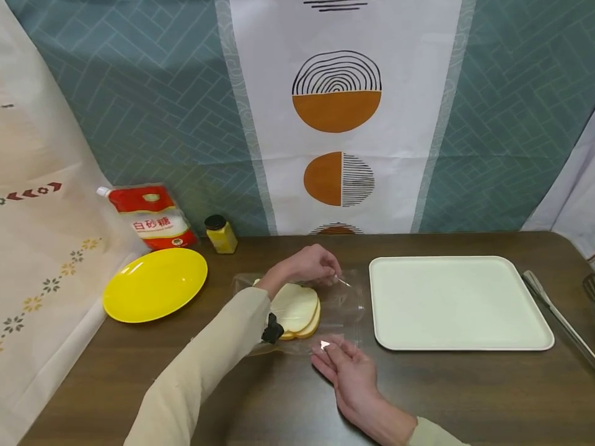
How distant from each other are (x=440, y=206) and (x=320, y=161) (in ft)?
0.979

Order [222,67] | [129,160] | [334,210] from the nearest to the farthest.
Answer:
1. [222,67]
2. [129,160]
3. [334,210]

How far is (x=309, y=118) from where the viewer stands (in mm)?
523

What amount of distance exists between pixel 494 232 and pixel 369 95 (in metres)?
0.484

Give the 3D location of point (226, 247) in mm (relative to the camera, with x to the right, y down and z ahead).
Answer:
(-163, 64, 711)

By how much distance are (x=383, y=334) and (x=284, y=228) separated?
355mm

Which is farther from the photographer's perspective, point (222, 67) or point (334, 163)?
point (334, 163)

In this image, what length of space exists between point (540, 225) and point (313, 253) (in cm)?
56.3

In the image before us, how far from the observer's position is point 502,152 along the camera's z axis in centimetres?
52.4

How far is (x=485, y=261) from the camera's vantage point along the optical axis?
56.6 centimetres

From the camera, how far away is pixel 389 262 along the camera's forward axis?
606 millimetres

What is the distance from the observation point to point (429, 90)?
1.541 feet

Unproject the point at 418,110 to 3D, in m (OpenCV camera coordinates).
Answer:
(0.212, -0.221, 0.493)

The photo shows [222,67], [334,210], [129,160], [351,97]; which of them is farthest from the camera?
[334,210]

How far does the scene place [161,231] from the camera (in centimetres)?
68.9

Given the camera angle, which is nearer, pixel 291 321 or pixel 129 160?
pixel 291 321

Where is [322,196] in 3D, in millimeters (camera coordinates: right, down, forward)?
(57, -66, 654)

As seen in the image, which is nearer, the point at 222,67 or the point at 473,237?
the point at 222,67

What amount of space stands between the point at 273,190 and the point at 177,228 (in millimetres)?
240

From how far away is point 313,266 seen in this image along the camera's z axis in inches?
20.15

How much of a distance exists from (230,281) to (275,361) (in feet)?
0.770

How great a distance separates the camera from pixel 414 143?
53.5cm

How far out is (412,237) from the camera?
0.710 metres
